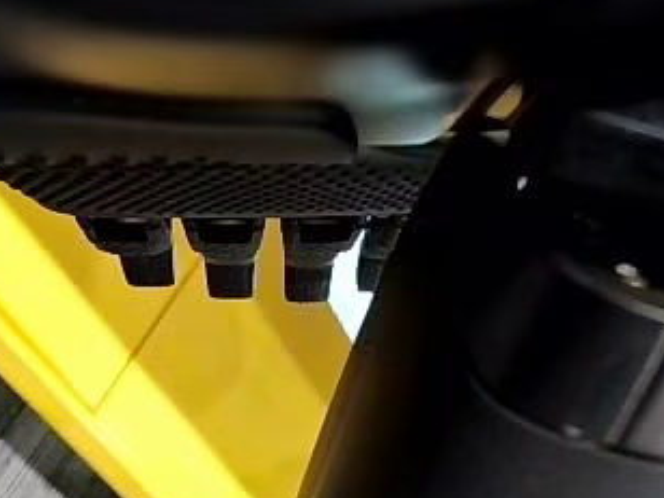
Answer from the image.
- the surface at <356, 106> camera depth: 6 cm
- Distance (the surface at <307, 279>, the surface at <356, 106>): 11 cm
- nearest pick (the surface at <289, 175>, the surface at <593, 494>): the surface at <593, 494>
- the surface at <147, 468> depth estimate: 67 cm
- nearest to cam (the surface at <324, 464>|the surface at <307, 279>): the surface at <324, 464>
